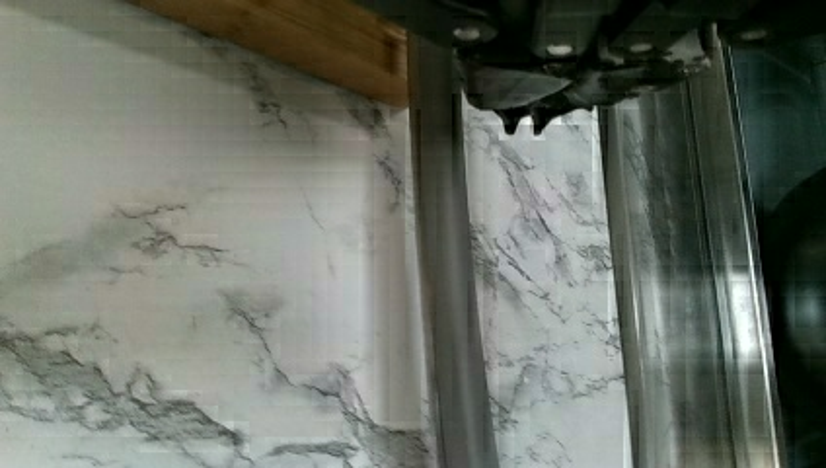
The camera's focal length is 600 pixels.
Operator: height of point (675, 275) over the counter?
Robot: about 0.015 metres
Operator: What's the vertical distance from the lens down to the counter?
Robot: about 0.177 metres
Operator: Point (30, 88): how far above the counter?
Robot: about 0.000 metres
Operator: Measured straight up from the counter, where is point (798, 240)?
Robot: about 0.066 metres
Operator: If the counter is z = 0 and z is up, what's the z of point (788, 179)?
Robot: about 0.039 metres
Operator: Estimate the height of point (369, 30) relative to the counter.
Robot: about 0.020 metres
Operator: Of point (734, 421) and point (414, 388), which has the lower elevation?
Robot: point (414, 388)
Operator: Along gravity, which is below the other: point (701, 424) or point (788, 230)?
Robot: point (701, 424)
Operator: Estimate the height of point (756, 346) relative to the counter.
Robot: about 0.047 metres
